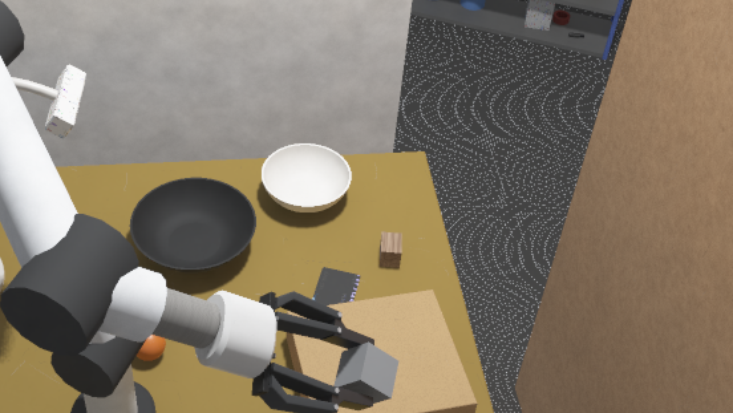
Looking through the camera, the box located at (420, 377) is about 4.1 feet away.
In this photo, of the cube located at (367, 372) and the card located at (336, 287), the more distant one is the card.
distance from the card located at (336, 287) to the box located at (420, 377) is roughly 0.7 feet
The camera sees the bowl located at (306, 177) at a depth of 5.1 feet.
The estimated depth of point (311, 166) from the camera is 5.1 feet.
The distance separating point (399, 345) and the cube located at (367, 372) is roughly 1.1 feet.
